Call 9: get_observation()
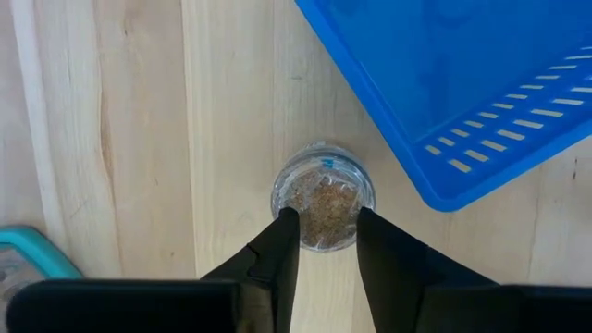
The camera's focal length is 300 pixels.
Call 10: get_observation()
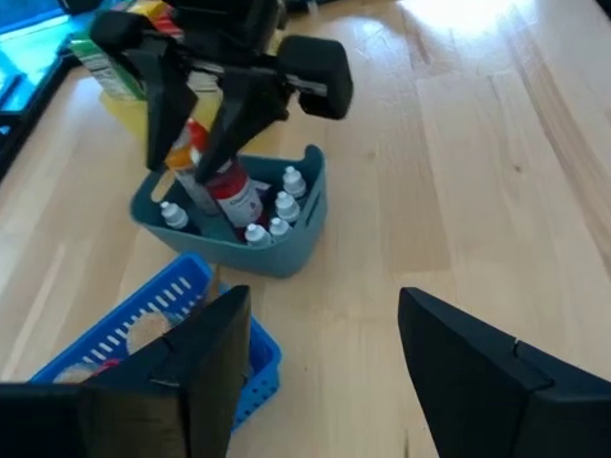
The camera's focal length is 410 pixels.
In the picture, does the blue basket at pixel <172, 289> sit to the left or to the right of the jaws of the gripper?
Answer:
left
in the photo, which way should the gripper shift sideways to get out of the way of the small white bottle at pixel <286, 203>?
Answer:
right
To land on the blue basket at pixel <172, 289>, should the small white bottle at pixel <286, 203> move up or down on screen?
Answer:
down
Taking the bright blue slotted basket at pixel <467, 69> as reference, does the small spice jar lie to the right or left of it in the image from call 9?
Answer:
left
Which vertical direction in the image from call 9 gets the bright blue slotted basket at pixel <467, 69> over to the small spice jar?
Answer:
down
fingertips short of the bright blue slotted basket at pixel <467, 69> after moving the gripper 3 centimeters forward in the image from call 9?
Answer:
yes
